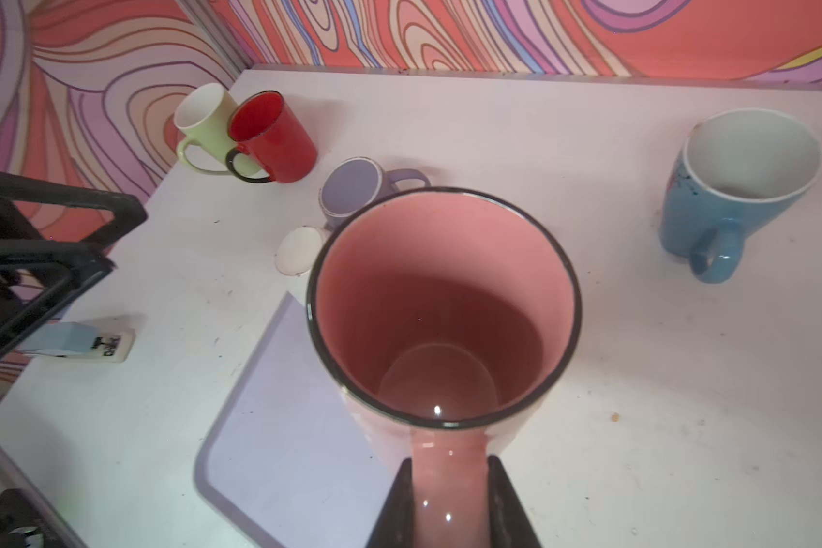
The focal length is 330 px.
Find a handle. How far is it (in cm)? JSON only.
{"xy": [446, 502], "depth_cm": 7.6}
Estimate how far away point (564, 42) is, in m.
0.440
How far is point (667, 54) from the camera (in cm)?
40.6
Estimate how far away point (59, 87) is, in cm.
50.6
